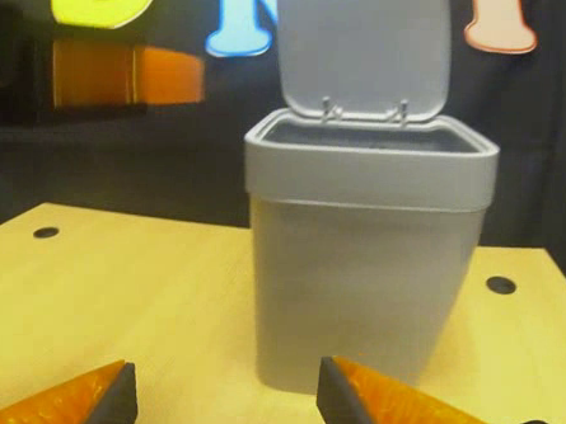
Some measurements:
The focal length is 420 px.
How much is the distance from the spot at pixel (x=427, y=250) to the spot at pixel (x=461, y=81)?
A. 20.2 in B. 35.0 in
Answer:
A. 20.2 in
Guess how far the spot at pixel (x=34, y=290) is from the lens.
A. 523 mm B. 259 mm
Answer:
A. 523 mm
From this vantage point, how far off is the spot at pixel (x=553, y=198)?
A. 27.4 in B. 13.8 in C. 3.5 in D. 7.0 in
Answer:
A. 27.4 in
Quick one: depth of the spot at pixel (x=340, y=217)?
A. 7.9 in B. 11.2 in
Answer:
B. 11.2 in
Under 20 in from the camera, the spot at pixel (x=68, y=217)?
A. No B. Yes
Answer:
A. No
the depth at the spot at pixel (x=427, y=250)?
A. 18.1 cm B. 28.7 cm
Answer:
B. 28.7 cm
